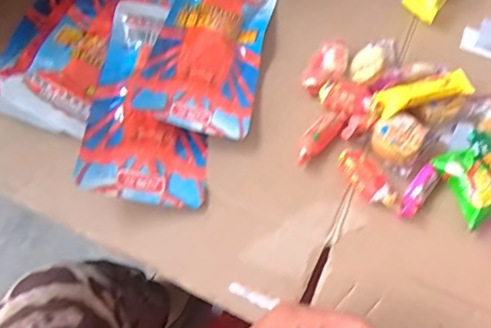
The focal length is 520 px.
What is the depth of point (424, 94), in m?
0.432
